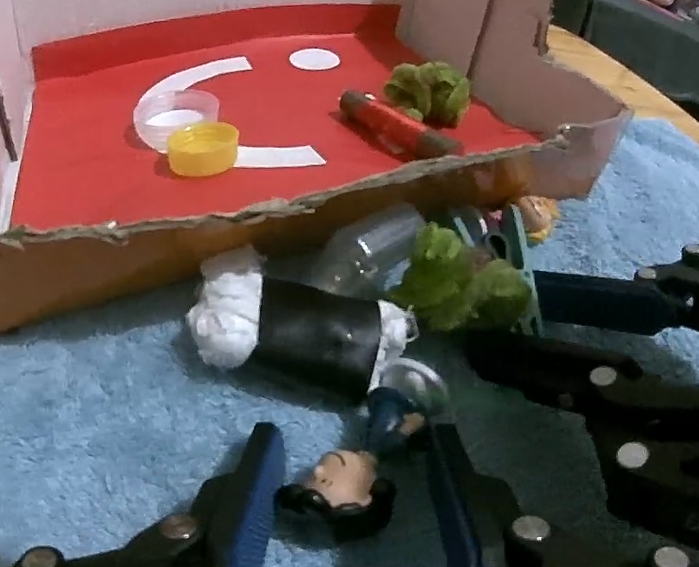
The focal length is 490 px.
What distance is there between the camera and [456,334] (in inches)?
6.19

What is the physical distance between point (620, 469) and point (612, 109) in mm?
186

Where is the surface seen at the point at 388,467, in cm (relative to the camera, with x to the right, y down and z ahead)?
(1.1, 5.0, 12.4)

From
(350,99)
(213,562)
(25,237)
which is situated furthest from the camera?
(350,99)

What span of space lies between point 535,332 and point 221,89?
0.692ft

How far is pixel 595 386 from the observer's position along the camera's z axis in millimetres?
105

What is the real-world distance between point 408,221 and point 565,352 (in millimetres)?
61

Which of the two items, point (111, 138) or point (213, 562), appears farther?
point (111, 138)

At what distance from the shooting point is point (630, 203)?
23.8 cm

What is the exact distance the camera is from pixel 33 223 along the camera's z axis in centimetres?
15.9

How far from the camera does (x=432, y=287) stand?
0.139 meters

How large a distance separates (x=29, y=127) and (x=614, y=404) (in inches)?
11.19

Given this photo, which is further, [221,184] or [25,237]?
[221,184]

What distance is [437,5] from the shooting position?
29.5cm

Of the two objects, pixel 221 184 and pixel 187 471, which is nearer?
pixel 187 471

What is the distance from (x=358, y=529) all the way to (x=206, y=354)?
0.202 feet

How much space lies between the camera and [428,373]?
128 millimetres

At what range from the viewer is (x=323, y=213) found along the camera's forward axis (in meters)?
0.136

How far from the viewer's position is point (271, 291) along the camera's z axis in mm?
135

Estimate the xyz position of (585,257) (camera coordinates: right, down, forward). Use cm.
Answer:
(10.5, -1.3, 19.7)

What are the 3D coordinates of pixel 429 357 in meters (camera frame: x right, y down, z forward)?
(0.025, 0.023, 0.150)

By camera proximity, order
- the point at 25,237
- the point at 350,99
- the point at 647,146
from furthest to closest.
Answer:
the point at 647,146
the point at 350,99
the point at 25,237

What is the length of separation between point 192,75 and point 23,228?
19.6cm
